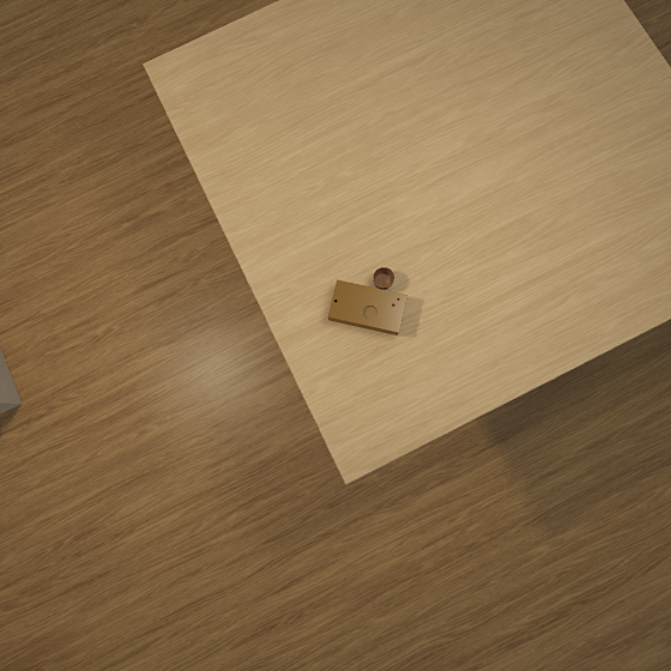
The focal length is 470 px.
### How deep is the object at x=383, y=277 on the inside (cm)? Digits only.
3.1

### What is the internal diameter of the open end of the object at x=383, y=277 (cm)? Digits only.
4.4

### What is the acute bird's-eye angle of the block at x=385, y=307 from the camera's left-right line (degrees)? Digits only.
13

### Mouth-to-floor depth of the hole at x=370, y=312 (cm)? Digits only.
0.6

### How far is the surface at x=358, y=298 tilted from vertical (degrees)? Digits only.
90

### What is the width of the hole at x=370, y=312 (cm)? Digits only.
3.1

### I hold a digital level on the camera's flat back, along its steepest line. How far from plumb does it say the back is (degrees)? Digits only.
81

